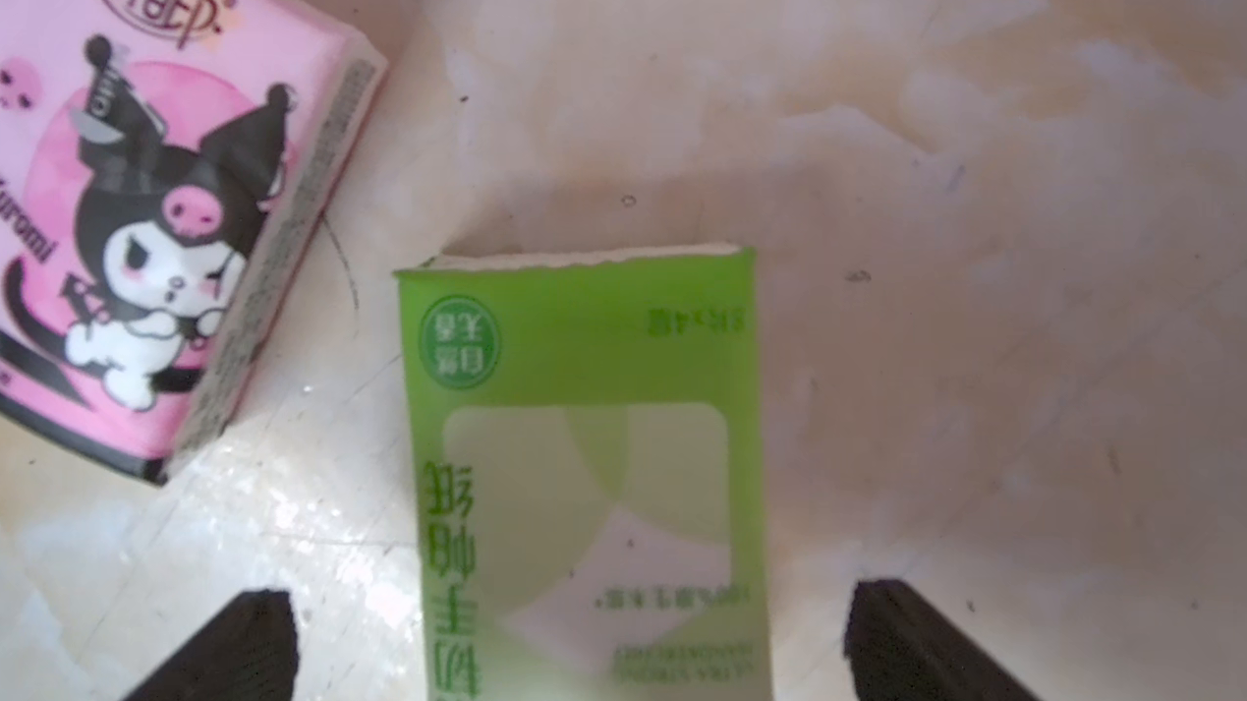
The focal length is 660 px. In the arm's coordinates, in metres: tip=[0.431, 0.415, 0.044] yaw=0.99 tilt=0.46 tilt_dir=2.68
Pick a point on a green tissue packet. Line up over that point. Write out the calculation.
Green tissue packet: at (595, 460)
Where the gripper would land: (563, 644)
Offset right in the picture ≈ 0.005 m
Offset up in the picture ≈ 0.026 m
Picture right, in the arm's axes = (cos(yaw), sin(yaw)) = (cos(0.99), sin(0.99)) = (0.549, 0.836)
Picture up, in the arm's axes = (-sin(yaw), cos(yaw)) = (-0.836, 0.549)
Move = offset right × picture right + offset up × picture up = 0.005 × (0.549, 0.836) + 0.026 × (-0.836, 0.549) = (-0.019, 0.018) m
Goal = tip + move = (0.431, 0.415) + (-0.019, 0.018) = (0.412, 0.433) m
Length of the move = √((-0.019)² + 0.018²) = 0.026 m
Lined up to begin with (within 0.02 m)? 0.026 ≥ 0.02, so no
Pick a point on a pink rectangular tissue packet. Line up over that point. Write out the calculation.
Pink rectangular tissue packet: at (104, 173)
Where the gripper would land: (563, 644)
Offset right in the picture ≈ -0.065 m
Offset up in the picture ≈ 0.063 m
Picture right, in the arm's axes = (cos(yaw), sin(yaw)) = (cos(0.99), sin(0.99)) = (0.549, 0.836)
Picture up, in the arm's axes = (-sin(yaw), cos(yaw)) = (-0.836, 0.549)
Move = offset right × picture right + offset up × picture up = -0.065 × (0.549, 0.836) + 0.063 × (-0.836, 0.549) = (-0.088, -0.020) m
Goal = tip + move = (0.431, 0.415) + (-0.088, -0.020) = (0.343, 0.395) m
Length of the move = √((-0.088)² + (-0.020)²) = 0.090 m
Lined up to begin with (within 0.02 m)? 0.090 ≥ 0.02, so no
